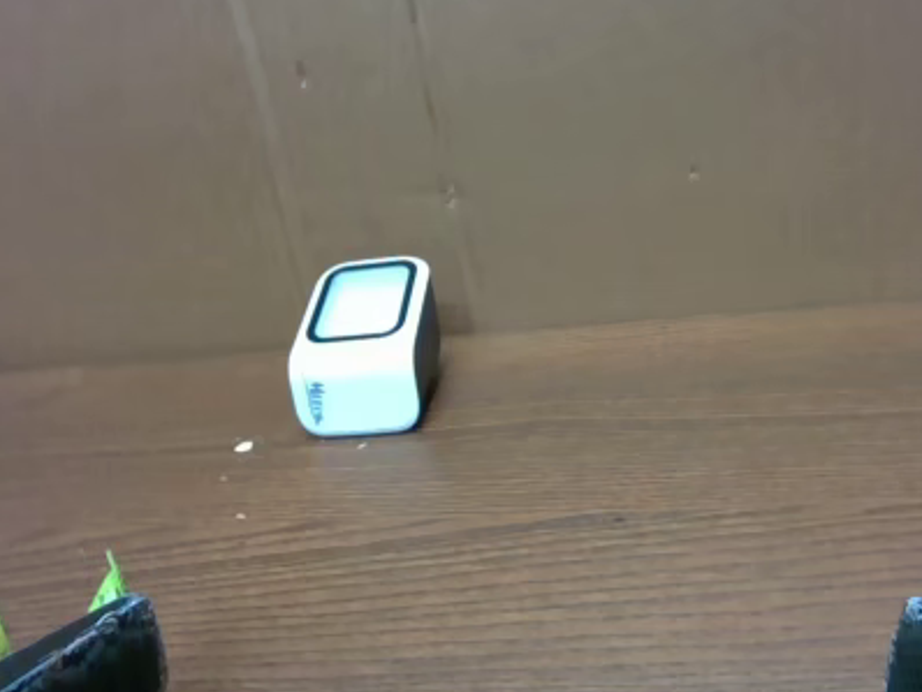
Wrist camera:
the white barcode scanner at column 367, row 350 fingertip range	42.2cm
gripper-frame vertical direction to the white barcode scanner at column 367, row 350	down
